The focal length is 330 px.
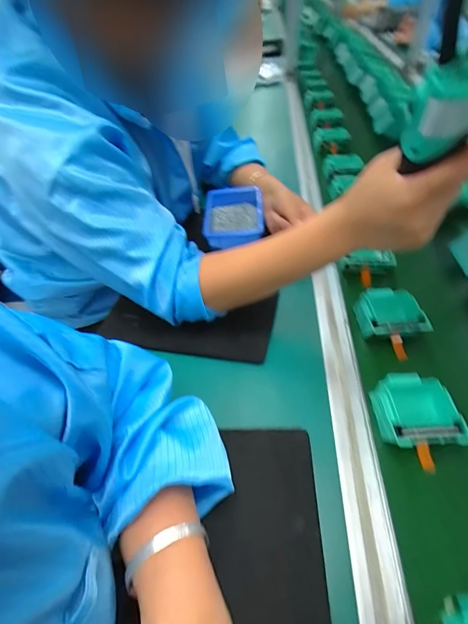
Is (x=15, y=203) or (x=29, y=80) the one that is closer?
(x=29, y=80)

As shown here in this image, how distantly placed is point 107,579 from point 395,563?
241 millimetres

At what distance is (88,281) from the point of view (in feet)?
1.920

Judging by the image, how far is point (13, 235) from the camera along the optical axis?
0.585 m

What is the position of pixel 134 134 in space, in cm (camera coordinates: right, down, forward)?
(-14.7, -26.4, 49.3)

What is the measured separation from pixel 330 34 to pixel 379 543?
226.8cm

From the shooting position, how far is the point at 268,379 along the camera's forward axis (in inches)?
16.97

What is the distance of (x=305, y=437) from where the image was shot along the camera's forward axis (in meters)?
0.359

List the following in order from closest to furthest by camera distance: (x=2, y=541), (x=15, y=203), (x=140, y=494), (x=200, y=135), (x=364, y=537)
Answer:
(x=2, y=541), (x=140, y=494), (x=364, y=537), (x=15, y=203), (x=200, y=135)

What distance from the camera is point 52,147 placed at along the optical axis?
0.401 metres

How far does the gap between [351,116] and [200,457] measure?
117.6cm

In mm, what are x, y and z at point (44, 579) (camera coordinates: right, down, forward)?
(-98, 138, 171)

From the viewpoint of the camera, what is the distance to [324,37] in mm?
1732

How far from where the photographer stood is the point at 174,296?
0.426 meters

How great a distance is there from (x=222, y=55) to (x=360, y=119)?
2.953 ft

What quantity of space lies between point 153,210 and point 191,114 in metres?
0.212

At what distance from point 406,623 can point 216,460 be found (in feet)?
0.644

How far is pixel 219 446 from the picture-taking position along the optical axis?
30.2cm

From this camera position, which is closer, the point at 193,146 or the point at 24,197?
the point at 24,197

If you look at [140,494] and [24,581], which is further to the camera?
[140,494]

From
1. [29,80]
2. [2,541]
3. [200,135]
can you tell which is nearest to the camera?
[2,541]

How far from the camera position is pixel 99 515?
26.0 centimetres

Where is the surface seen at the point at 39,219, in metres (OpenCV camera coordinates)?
(-0.267, -0.127, 0.455)
